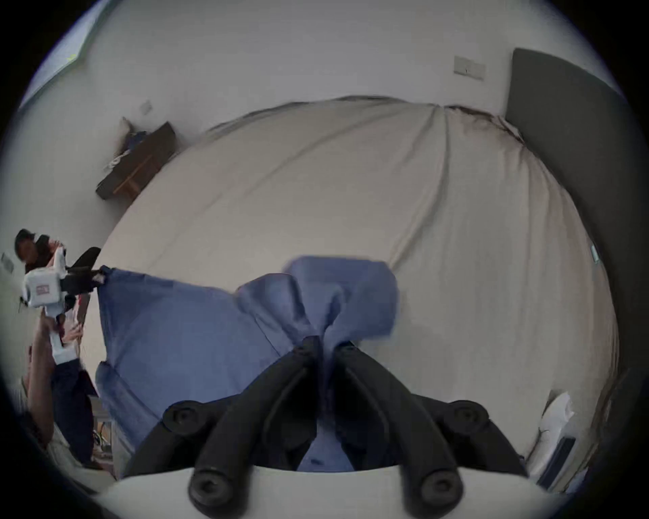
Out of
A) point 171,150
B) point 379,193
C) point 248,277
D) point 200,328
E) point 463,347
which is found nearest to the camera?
point 463,347

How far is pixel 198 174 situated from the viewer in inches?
21.96

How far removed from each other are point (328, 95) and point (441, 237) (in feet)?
3.331

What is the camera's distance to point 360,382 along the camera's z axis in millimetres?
62

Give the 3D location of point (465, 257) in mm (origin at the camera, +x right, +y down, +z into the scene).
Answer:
(213, -4, 241)

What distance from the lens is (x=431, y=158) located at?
37.8 cm

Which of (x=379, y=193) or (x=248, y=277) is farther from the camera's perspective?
(x=379, y=193)

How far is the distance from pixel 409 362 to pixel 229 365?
21.8 cm

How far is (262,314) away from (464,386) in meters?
0.267

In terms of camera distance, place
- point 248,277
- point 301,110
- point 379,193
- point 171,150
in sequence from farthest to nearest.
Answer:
point 171,150 > point 301,110 > point 379,193 > point 248,277

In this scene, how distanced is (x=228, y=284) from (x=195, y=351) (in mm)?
118

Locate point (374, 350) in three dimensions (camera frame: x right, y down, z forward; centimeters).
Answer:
(5.9, 10.6, 20.4)

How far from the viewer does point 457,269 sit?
0.235m

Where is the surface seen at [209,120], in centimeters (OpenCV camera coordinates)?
(-81.2, -98.4, 95.5)

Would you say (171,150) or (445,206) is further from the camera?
(171,150)

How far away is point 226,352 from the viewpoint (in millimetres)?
208

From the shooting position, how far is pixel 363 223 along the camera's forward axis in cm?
30.2

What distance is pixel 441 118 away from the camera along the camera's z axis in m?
0.539

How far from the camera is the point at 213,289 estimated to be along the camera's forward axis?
0.896 ft

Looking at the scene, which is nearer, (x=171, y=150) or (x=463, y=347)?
(x=463, y=347)

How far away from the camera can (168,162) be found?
84.9cm

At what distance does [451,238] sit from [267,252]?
297 millimetres

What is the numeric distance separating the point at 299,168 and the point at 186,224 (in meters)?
0.320
